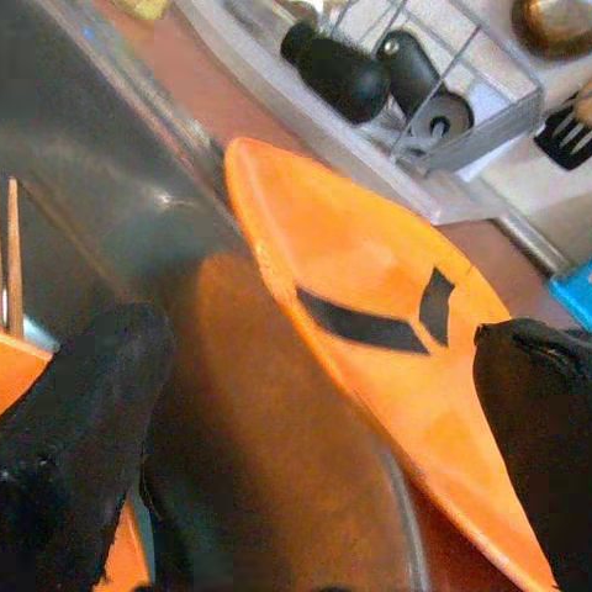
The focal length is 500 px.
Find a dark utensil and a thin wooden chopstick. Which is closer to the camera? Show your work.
Dark utensil: pixel (342, 74), depth: about 32.9 cm
Thin wooden chopstick: pixel (14, 218), depth: about 25.9 cm
Comparison: 25.9 < 32.9
Answer: thin wooden chopstick
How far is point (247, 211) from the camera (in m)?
0.18
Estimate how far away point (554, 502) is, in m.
0.08
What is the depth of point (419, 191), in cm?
34.5
